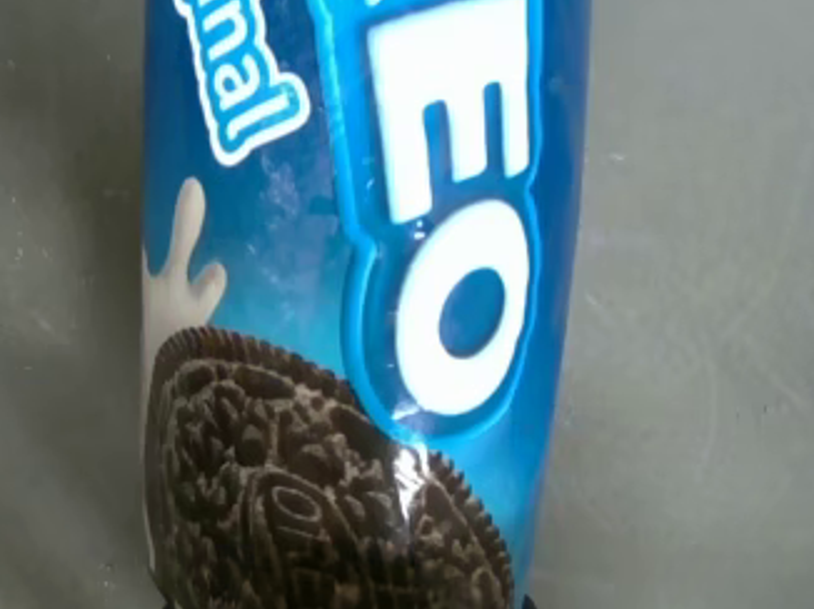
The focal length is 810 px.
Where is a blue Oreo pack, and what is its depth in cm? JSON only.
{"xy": [370, 28], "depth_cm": 6.4}
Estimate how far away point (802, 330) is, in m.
0.108
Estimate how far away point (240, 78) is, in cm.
6.6
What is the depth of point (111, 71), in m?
0.109
